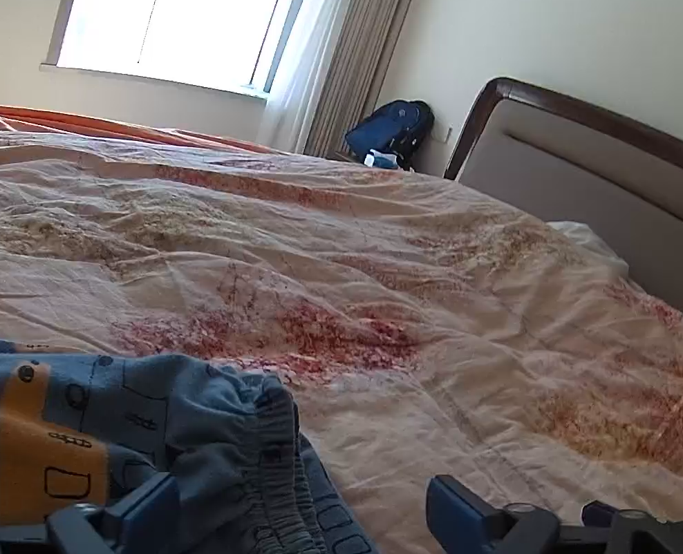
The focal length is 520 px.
The distance between the lens and the floral bed cover at (367, 266) is 54 centimetres.
Of the dark blue backpack at (391, 125) and the brown padded headboard at (664, 239), nearest the camera position is the brown padded headboard.
The additional distance from the camera to the surface at (582, 146), beyond the surface at (529, 473), is 133 centimetres.
The actual distance between the surface at (106, 123) and the brown padded headboard at (664, 239) is close to 162 centimetres.
